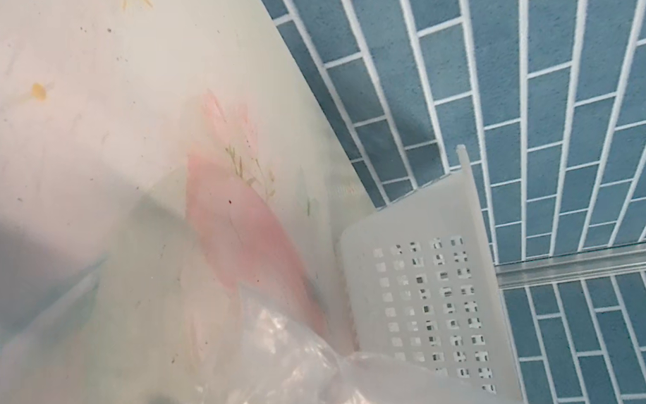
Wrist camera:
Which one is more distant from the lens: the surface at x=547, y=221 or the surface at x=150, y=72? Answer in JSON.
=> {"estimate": "surface at x=547, y=221"}
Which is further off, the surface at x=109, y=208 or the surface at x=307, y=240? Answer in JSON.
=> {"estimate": "surface at x=307, y=240"}
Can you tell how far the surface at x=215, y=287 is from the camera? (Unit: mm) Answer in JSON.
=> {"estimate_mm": 193}
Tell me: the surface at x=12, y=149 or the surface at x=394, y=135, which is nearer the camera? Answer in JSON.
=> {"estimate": "surface at x=12, y=149"}
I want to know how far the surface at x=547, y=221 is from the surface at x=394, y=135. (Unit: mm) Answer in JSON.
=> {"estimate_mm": 329}
